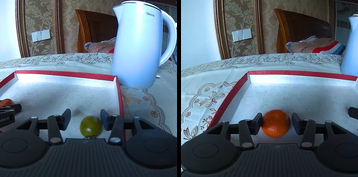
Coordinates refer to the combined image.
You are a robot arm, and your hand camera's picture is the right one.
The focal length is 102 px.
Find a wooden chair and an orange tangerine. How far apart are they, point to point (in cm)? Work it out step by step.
Wooden chair: pixel (300, 30), depth ~ 110.8 cm
Orange tangerine: pixel (275, 123), depth ~ 13.2 cm
Offset in the image plane ~ 85.9 cm
Depth offset = 110.8 - 13.2 = 97.6 cm
Total distance = sqrt(offset in the image plane**2 + depth offset**2) = sqrt(85.9**2 + 97.6**2) = 130.0 cm
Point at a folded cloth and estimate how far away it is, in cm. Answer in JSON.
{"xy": [316, 45], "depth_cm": 99.1}
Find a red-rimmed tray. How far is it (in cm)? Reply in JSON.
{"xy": [300, 73], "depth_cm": 24.6}
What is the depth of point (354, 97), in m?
0.202
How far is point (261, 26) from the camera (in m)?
0.831
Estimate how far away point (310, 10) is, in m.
1.267
